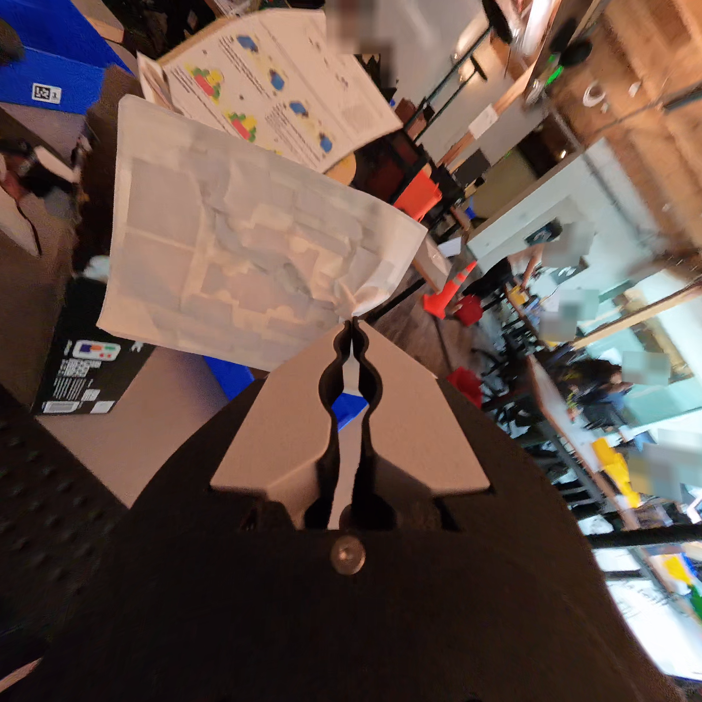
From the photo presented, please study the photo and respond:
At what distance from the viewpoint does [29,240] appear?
0.27 meters

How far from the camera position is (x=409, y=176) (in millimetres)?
1337

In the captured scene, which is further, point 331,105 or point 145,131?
point 331,105

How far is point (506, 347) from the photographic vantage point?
376.3 centimetres

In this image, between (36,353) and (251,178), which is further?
(36,353)

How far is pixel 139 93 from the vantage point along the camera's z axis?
0.883ft

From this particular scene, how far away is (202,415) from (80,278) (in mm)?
309

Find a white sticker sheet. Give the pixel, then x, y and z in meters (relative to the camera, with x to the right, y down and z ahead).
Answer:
(235, 246), at (-0.054, -0.049, 0.138)

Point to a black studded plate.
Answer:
(38, 494)

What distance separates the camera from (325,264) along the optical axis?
14.3cm

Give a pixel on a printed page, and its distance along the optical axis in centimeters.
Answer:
(281, 79), 54.2 centimeters

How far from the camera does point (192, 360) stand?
49.3 cm

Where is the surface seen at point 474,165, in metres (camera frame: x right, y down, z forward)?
(1.608, -2.422, 3.837)

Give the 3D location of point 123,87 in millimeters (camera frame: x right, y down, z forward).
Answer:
(-198, -229, 256)

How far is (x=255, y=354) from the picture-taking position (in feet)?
0.52

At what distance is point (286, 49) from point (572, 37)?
20.056 feet

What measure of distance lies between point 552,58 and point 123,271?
22.206ft

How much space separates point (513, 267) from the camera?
4.29m

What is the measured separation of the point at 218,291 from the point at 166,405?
371 mm

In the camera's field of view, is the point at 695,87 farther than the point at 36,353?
Yes
